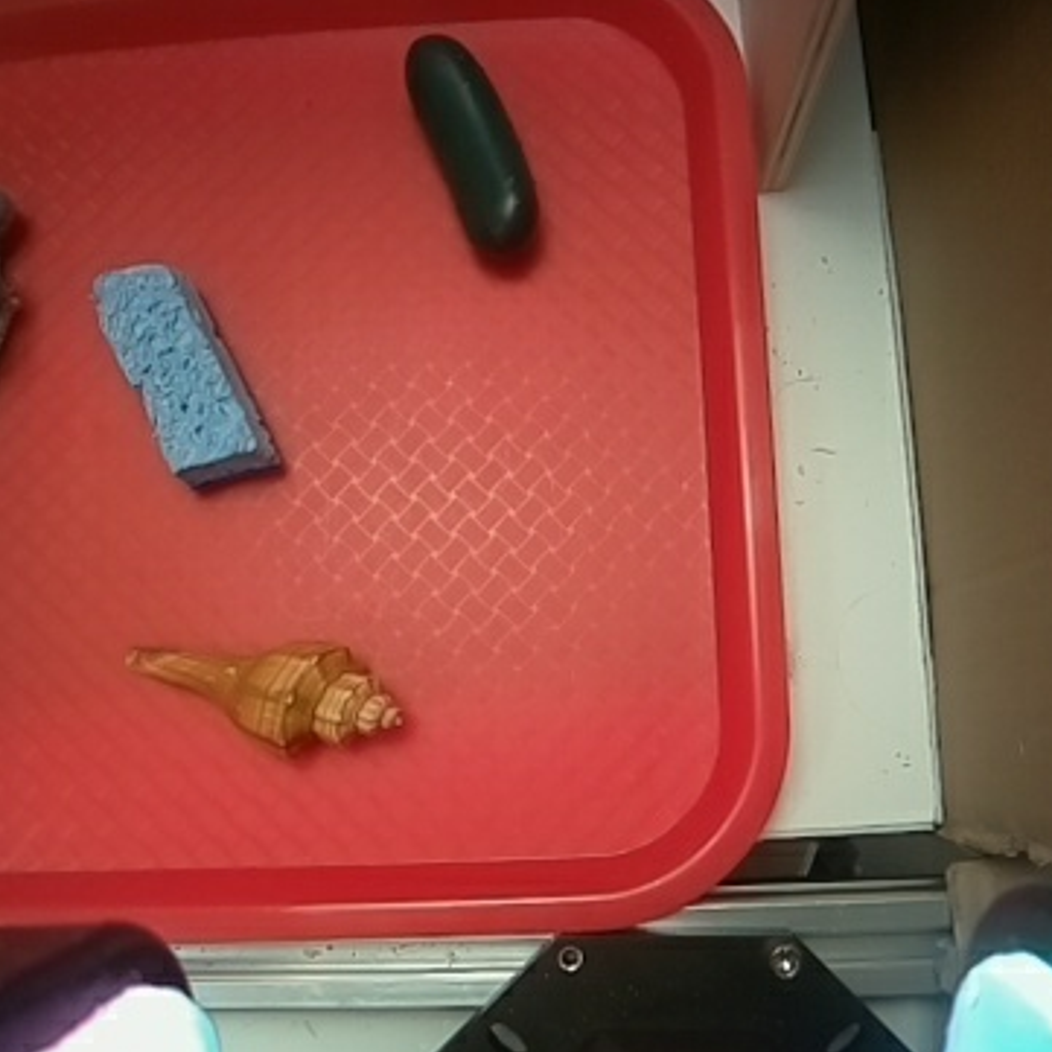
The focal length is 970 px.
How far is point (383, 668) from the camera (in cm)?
28.1
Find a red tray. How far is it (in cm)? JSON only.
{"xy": [526, 799], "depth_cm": 27.7}
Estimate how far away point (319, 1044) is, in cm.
27.4
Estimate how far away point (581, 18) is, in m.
0.297
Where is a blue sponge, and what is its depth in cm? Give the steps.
Position in the image: (185, 371)
Opposite edges: (130, 268), (232, 478)
Apparent size = √((232 − 130)² + (478 − 268)²) = 233 px
Real size ≈ 6.8 cm
Depth = focal length × real size ÷ apparent size = 970 × 6.8 ÷ 233 = 28.3 cm
